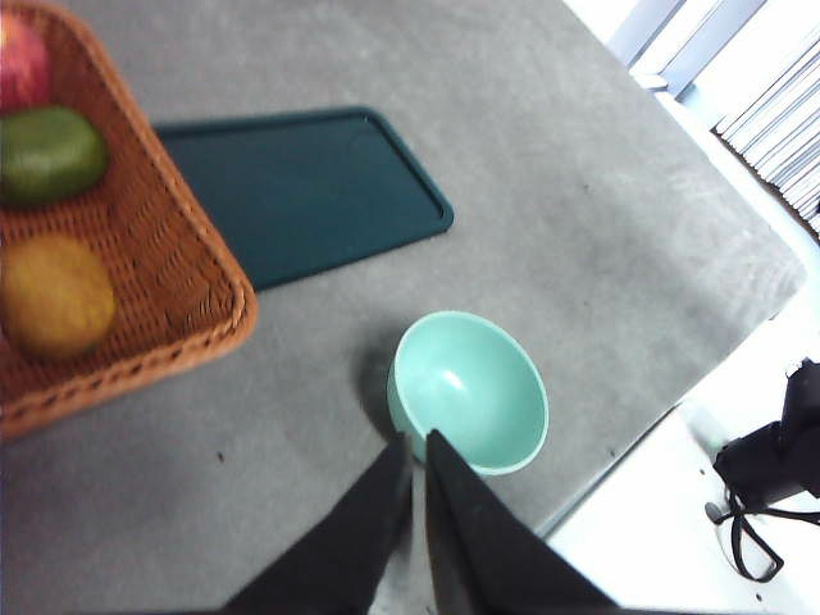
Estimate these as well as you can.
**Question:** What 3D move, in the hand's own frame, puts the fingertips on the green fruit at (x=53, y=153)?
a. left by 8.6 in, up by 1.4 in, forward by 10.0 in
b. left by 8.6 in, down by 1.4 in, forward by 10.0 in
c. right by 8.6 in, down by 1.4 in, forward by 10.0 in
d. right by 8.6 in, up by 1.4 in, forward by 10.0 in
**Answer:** a

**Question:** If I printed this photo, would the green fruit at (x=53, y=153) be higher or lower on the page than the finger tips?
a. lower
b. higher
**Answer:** b

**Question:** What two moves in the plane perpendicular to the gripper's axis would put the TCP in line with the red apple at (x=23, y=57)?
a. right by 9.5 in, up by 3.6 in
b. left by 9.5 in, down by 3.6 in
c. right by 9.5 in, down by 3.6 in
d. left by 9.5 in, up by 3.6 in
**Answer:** d

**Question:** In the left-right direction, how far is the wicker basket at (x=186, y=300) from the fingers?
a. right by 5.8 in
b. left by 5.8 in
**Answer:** b

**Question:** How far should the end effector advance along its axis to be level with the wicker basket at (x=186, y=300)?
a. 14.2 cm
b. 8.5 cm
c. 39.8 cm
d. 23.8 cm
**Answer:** d

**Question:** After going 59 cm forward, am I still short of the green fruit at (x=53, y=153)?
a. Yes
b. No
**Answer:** b

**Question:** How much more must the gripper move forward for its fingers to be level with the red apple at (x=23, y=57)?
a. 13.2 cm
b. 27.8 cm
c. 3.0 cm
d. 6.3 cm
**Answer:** b

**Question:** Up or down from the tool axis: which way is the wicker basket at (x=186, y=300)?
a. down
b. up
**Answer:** a

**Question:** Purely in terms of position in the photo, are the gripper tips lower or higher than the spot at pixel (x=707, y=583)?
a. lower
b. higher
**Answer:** b

